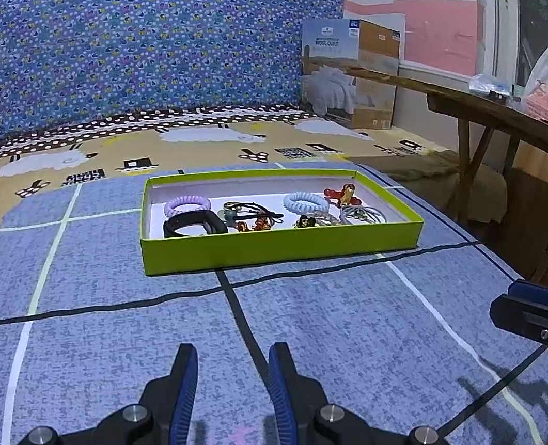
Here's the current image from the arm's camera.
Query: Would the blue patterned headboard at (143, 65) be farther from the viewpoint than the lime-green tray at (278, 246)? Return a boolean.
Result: true
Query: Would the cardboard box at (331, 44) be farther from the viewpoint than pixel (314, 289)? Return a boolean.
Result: true
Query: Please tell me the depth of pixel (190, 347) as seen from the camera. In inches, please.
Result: 4.2in
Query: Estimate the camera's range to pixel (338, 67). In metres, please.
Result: 1.313m
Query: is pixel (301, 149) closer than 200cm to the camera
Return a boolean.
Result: true
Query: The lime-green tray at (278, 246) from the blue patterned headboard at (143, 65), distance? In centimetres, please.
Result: 131.2cm
